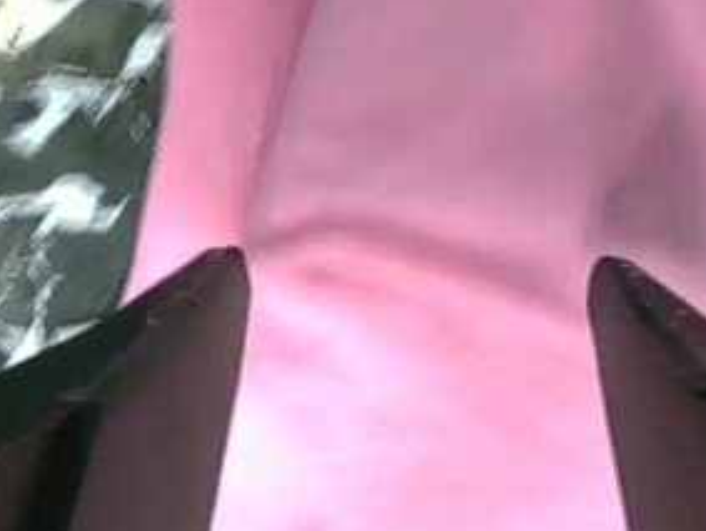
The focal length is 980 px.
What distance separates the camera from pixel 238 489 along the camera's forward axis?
195mm

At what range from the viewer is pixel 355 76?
0.140 meters

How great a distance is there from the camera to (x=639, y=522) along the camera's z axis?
0.120m

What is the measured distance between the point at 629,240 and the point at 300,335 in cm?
5.8

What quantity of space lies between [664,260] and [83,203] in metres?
0.097

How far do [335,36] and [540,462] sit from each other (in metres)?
0.097

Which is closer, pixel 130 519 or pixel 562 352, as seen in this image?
pixel 130 519

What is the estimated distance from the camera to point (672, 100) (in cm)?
14.1

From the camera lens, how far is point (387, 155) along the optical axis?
0.147 metres

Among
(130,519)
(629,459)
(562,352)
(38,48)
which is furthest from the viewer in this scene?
(562,352)

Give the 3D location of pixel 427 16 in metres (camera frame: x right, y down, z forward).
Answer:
(0.011, -0.035, 0.135)

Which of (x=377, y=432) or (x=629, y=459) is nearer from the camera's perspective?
(x=629, y=459)

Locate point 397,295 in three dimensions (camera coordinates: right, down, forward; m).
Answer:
(0.008, 0.005, 0.163)

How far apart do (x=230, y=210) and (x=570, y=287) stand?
0.187 ft

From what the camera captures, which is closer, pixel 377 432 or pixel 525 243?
pixel 525 243

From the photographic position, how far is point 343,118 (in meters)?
0.144

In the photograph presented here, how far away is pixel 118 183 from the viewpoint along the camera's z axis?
163mm

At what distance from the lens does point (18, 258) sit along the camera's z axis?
0.174 metres

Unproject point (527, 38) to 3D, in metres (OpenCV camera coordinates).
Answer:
(0.025, -0.033, 0.137)

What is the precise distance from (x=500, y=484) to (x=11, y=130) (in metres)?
0.111

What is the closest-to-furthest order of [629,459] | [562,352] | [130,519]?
[130,519] → [629,459] → [562,352]

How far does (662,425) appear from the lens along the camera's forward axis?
0.350 ft
